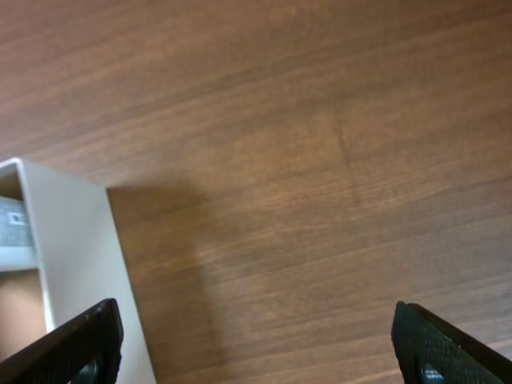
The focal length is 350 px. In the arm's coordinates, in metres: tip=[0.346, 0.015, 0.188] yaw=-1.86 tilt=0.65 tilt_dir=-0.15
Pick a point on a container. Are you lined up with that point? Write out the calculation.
Container: at (86, 255)
Spot straight below the gripper: (291, 283)
Error right in the image ≈ -0.149 m
Error up in the image ≈ 0.020 m
Image right, in the arm's axes = (cos(yaw), sin(yaw)) = (cos(-1.86), sin(-1.86)) = (-0.285, -0.958)
Image up, in the arm's axes = (-sin(yaw), cos(yaw)) = (0.958, -0.285)
Move = error right × image right + error up × image up = -0.149 × (-0.285, -0.958) + 0.020 × (0.958, -0.285) = (0.062, 0.137) m
Goal = tip + move = (0.346, 0.015) + (0.062, 0.137) = (0.408, 0.152) m
Length of the move = √(0.062² + 0.137²) = 0.150 m
Lined up (within 0.02 m)? 0.150 ≥ 0.02, so no
